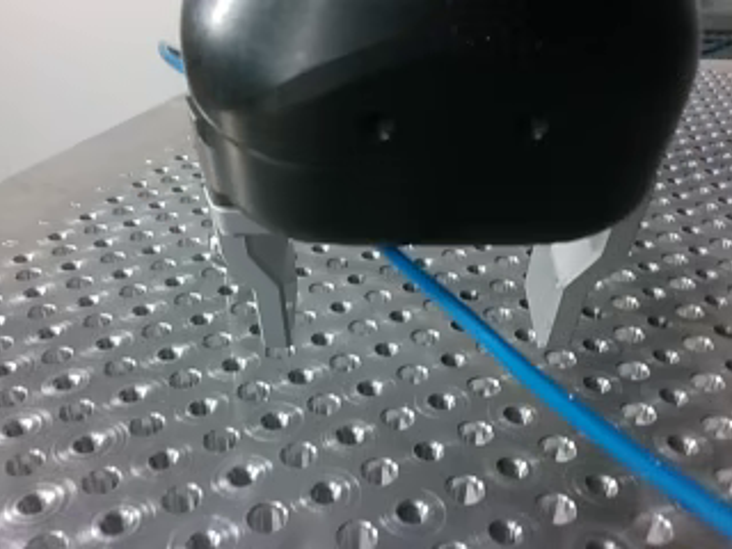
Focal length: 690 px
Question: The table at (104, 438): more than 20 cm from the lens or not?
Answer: no

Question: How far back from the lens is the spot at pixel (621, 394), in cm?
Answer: about 18.9 cm

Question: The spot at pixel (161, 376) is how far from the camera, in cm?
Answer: about 19.2 cm

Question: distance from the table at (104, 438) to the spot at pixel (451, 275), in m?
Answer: about 0.130 m

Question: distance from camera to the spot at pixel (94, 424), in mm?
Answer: about 174 mm

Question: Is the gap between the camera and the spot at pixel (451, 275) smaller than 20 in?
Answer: yes

